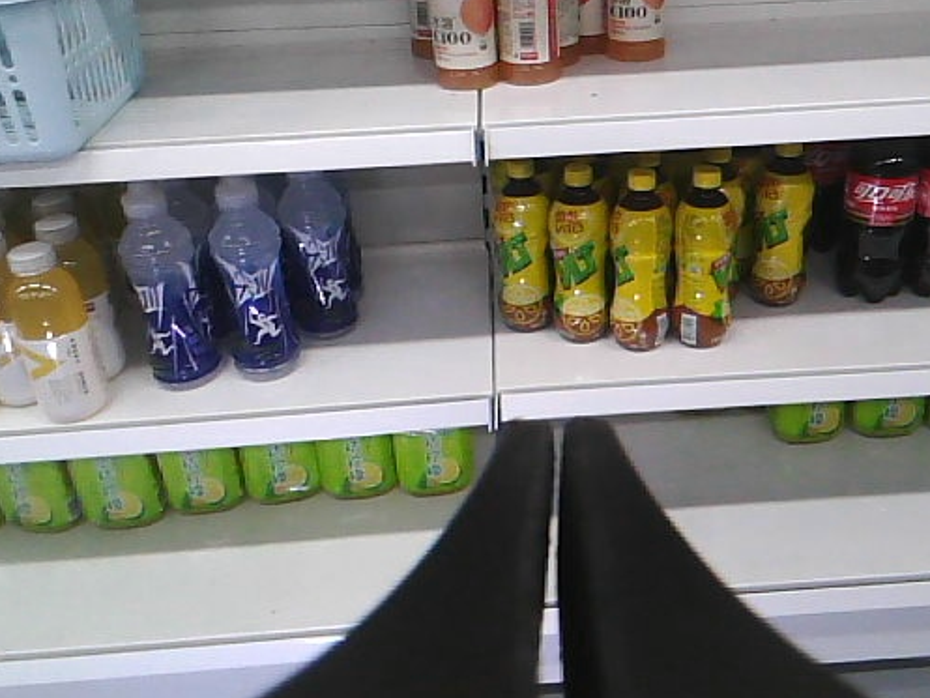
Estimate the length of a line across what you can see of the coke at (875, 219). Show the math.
Physical size: about 7.0 cm
Endpoints: (845, 216), (908, 223)
Apparent size = sqrt((908 - 845)^2 + (223 - 216)^2) = 63 px
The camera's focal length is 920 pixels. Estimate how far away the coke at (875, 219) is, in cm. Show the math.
Distance from the camera = focal length * physical size / apparent size = 920 * 7.0 / 63 = 102.2 cm
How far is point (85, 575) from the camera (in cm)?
110.8
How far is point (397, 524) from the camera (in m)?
1.17
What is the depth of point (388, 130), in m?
0.84
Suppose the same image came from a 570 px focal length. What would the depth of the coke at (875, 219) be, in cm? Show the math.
Distance from the camera = focal length * physical size / apparent size = 570 * 7.0 / 63 = 63.3 cm
